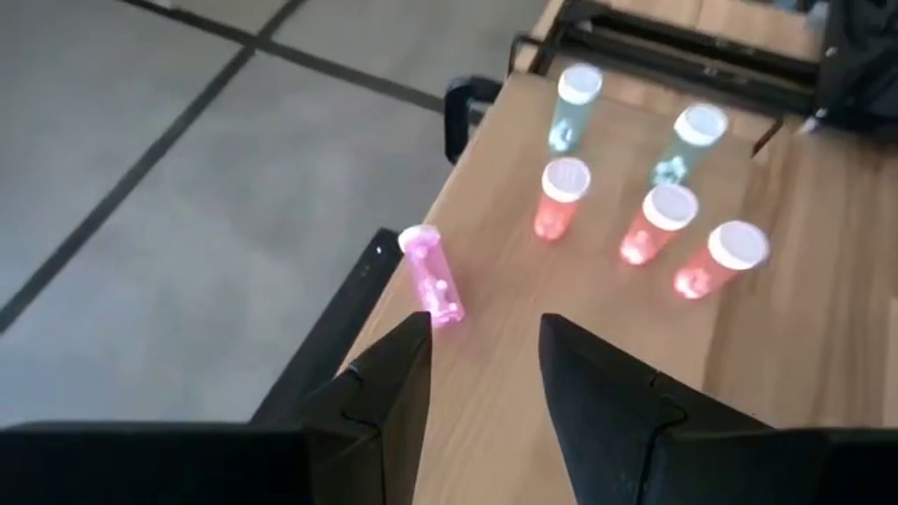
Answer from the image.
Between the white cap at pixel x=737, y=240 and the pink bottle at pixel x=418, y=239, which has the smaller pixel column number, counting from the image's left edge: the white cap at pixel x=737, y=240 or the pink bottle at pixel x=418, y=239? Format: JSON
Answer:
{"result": "the pink bottle"}
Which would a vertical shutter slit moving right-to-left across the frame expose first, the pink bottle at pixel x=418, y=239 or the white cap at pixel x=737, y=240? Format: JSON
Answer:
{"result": "the white cap"}
